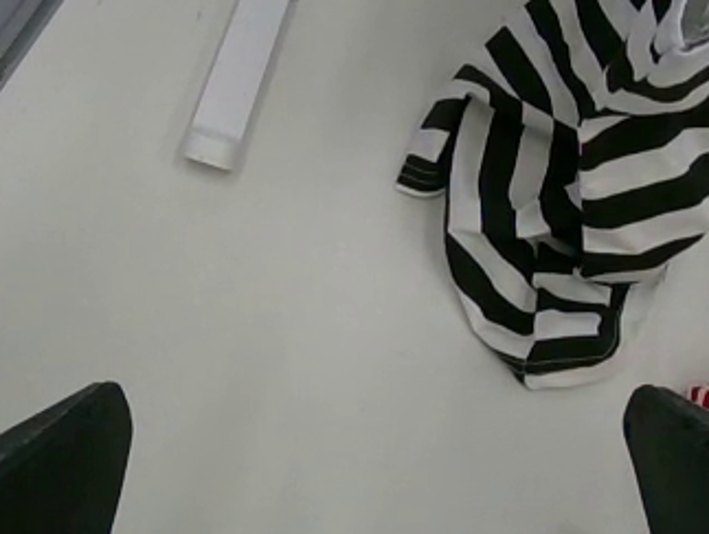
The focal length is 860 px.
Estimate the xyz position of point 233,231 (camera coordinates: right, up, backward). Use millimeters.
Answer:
(-67, 19, -480)

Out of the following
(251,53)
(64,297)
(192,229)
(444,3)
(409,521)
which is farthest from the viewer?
(444,3)

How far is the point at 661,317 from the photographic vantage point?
50.4 centimetres

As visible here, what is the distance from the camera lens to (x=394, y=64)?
564mm

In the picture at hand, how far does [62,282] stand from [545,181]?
27.0cm

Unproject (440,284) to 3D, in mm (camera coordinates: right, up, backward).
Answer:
(49, -10, -486)

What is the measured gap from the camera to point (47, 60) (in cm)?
51.6

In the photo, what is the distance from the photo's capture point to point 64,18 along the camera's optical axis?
534 mm

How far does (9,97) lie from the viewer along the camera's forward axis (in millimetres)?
498

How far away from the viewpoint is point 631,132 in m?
0.397

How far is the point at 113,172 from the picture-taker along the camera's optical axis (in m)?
0.486

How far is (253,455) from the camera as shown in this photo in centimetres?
41.8

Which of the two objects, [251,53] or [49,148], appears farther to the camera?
[251,53]

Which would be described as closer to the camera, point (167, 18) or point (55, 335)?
point (55, 335)

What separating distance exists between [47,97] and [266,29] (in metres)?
0.135

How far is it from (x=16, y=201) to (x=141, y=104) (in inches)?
3.69

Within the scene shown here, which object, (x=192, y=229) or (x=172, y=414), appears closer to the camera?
(x=172, y=414)

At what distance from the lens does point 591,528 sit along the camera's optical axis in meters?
0.429

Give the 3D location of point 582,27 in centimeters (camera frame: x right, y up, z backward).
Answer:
(15.4, 16.1, -57.5)

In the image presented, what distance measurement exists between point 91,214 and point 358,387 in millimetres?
172

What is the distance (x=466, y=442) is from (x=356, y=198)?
6.18 inches

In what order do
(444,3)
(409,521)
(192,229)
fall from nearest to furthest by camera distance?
(409,521)
(192,229)
(444,3)

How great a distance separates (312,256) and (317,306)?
0.032 m
